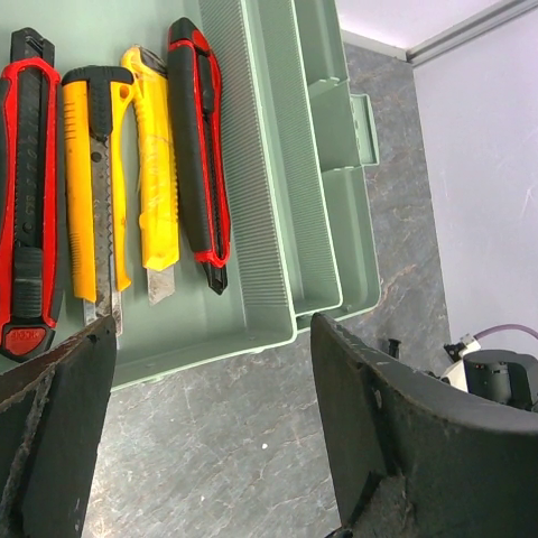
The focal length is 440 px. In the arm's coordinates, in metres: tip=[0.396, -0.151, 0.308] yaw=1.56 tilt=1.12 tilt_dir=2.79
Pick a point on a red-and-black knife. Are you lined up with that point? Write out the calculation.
Red-and-black knife: at (18, 277)
Where the gripper would land if lowered vertically: (30, 334)
Gap right in the image ≈ -0.047 m
Gap up in the image ≈ 0.024 m
Image right, in the arm's axes = (cos(yaw), sin(yaw)) = (cos(1.56), sin(1.56)) = (0.011, 1.000)
Image up, in the arm's axes = (-sin(yaw), cos(yaw)) = (-1.000, 0.011)
Move = gap right × image right + gap up × image up = -0.047 × (0.011, 1.000) + 0.024 × (-1.000, 0.011) = (-0.025, -0.047) m
Goal = tip + move = (0.396, -0.151) + (-0.025, -0.047) = (0.371, -0.198) m
Distance to move = √((-0.025)² + (-0.047)²) = 0.053 m
Lined up (within 0.02 m)? 0.053 ≥ 0.02, so no
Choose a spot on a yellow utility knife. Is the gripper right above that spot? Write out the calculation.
Yellow utility knife: at (158, 174)
Where the gripper would land if lowered vertically: (30, 334)
Gap right in the image ≈ 0.021 m
Gap up in the image ≈ 0.087 m
Image right, in the arm's axes = (cos(yaw), sin(yaw)) = (cos(1.56), sin(1.56)) = (0.011, 1.000)
Image up, in the arm's axes = (-sin(yaw), cos(yaw)) = (-1.000, 0.011)
Move = gap right × image right + gap up × image up = 0.021 × (0.011, 1.000) + 0.087 × (-1.000, 0.011) = (-0.087, 0.022) m
Goal = tip + move = (0.396, -0.151) + (-0.087, 0.022) = (0.309, -0.129) m
Distance to move = √((-0.087)² + 0.022²) = 0.090 m
Lined up (within 0.02 m)? 0.090 ≥ 0.02, so no
